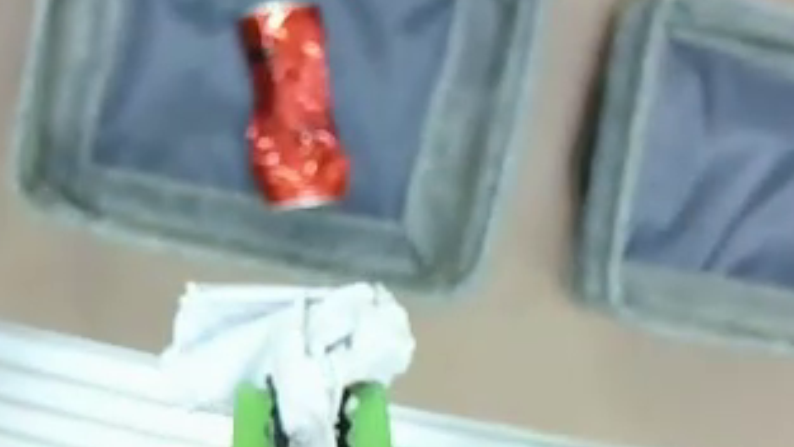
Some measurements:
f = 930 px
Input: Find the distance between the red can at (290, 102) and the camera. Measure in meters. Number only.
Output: 0.552
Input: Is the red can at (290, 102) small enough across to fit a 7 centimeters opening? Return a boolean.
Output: true
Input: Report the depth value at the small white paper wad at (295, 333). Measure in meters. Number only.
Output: 0.147
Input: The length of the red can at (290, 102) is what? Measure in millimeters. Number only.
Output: 124
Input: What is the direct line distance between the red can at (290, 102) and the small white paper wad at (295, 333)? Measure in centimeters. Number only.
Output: 41.4
